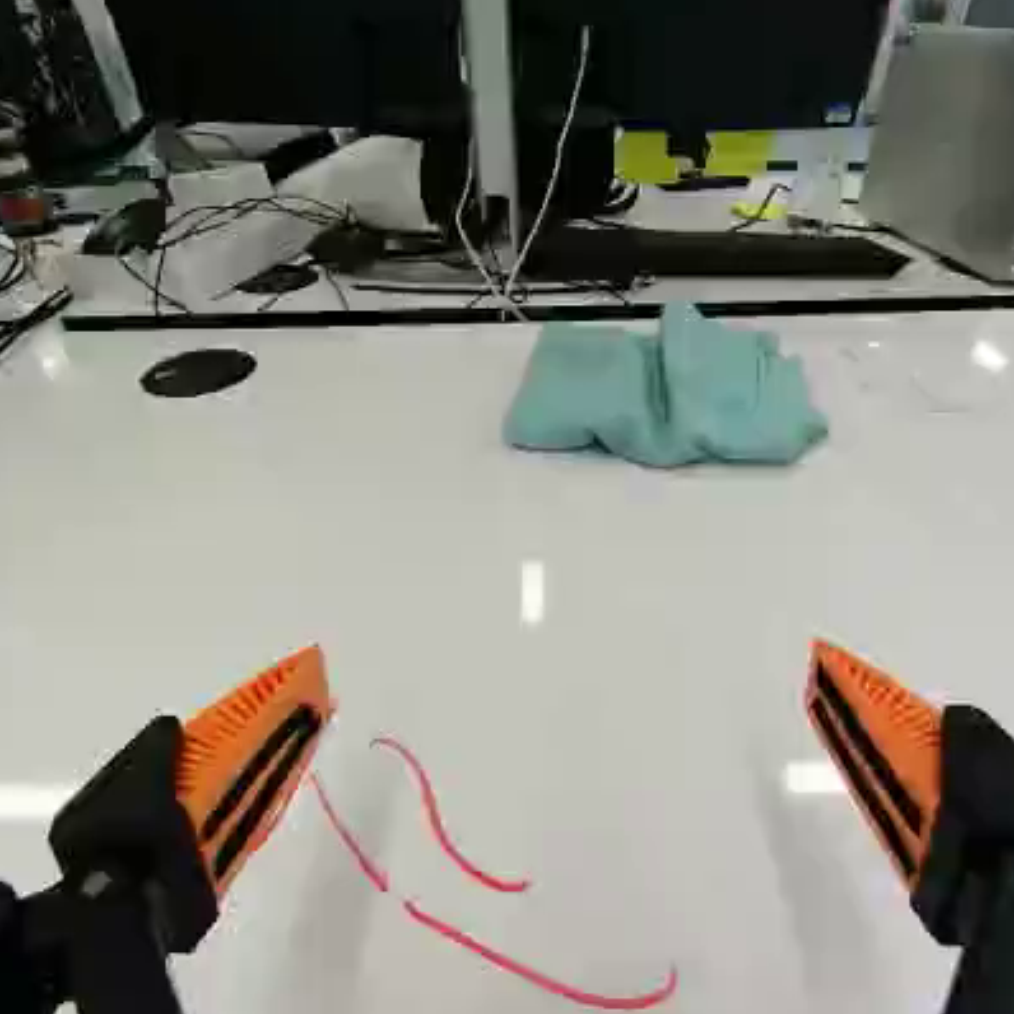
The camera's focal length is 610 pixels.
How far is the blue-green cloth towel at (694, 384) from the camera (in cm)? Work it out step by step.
Actual size ≈ 22.1 cm
Edge pixels: (523, 384), (803, 384)
Apparent size = 803 - 523 = 280 px
Distance = focal length · actual size / apparent size = 610 · 22.1 / 280 = 48.1 cm
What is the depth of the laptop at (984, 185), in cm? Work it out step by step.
Actual size ≈ 25.6 cm
Edge pixels: (984, 29), (984, 276)
Apparent size = 276 - 29 = 247 px
Distance = focal length · actual size / apparent size = 610 · 25.6 / 247 = 63.2 cm
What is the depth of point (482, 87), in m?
0.52
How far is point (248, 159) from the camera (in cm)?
65.9
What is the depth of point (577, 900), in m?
0.20
